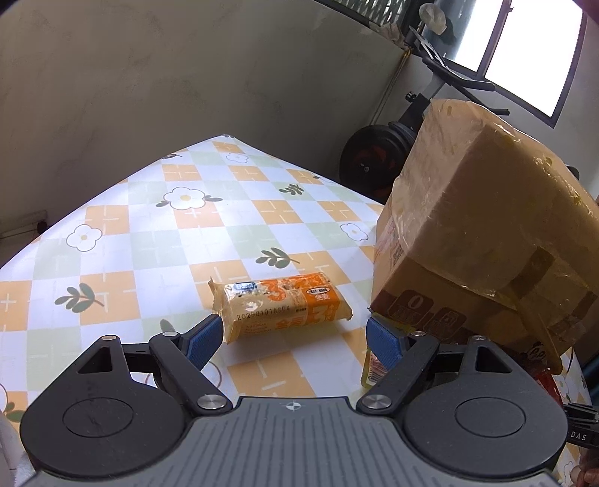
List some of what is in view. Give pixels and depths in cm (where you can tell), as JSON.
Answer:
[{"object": "exercise bike", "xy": [404, 146]}, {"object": "checked tablecloth", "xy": [169, 232], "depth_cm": 28.7}, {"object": "yellow packet", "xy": [371, 371], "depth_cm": 22.5}, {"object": "window", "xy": [524, 49]}, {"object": "taped cardboard box", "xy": [483, 225], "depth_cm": 19.4}]

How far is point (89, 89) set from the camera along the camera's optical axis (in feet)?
2.04

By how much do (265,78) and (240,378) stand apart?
112.9 cm

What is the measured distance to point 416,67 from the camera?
1228 mm

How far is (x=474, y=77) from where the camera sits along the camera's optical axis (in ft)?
3.60

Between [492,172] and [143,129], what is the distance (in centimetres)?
106.1

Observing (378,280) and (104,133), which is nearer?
(378,280)

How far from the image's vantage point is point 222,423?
5.2 centimetres

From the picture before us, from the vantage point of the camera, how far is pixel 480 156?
170 millimetres

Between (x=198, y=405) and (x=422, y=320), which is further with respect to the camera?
(x=422, y=320)

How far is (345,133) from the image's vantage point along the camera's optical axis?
144.6 cm

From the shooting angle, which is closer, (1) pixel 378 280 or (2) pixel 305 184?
(1) pixel 378 280

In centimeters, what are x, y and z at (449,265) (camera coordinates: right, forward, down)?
(13.2, 22.3, 1.4)

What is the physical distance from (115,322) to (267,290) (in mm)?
133

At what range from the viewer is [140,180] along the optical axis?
0.34 meters

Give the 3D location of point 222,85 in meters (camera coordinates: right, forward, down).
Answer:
(-0.292, 0.913, -0.624)

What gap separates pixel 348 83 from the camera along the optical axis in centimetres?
122.6

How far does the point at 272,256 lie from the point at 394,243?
133mm
